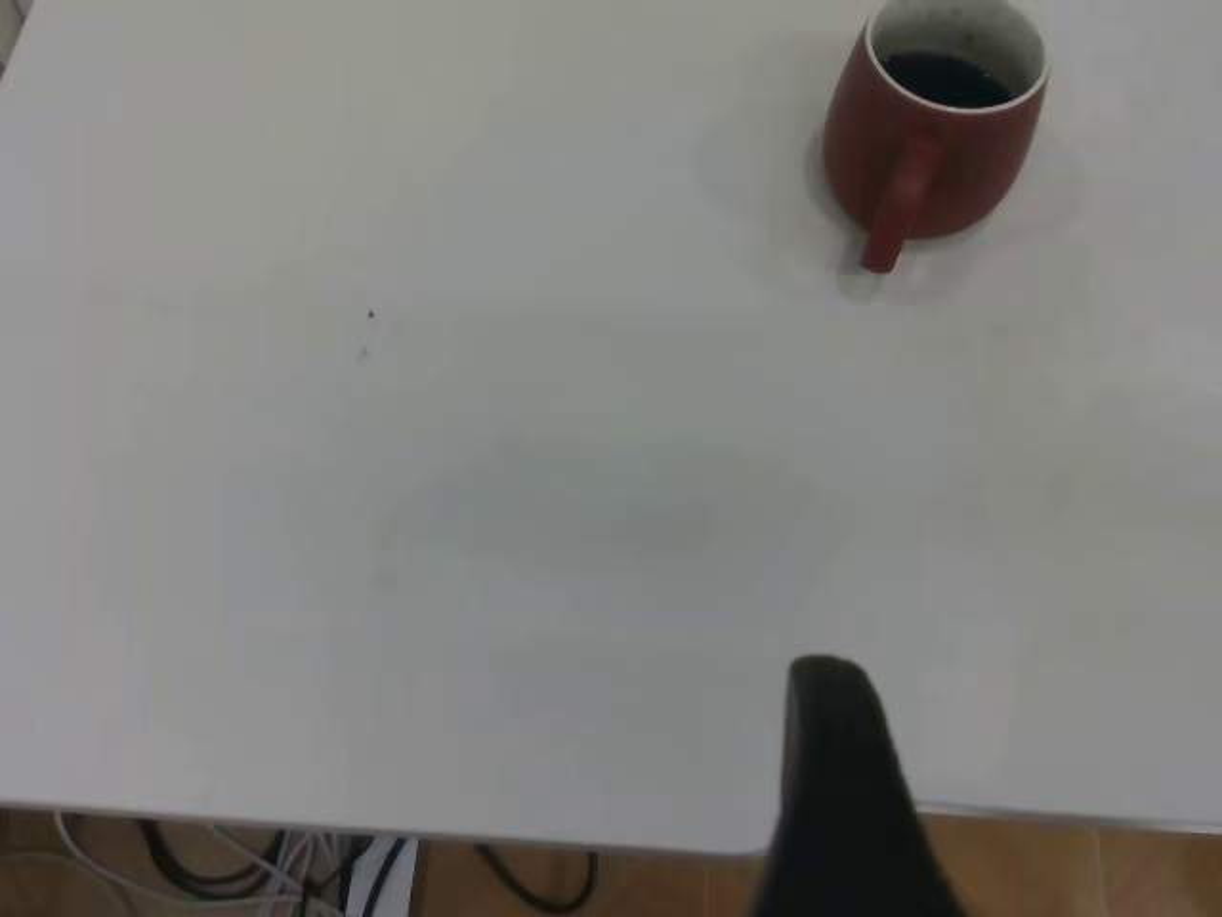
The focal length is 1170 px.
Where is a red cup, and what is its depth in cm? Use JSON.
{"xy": [919, 167], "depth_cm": 51.0}
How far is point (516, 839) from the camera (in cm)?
45.7
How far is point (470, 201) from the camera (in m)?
0.587
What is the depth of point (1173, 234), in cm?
58.1
